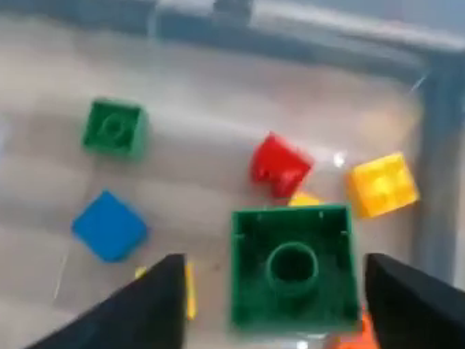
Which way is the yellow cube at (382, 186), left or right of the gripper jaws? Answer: Right.
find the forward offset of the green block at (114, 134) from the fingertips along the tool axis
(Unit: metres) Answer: 0.171m.
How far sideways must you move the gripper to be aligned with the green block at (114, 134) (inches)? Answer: 3.4in left.
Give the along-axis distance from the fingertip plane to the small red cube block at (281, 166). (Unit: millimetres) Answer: 156mm.
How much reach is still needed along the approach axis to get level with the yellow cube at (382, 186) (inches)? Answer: 6.4in.
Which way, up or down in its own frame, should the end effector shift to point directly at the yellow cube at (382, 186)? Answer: Down.
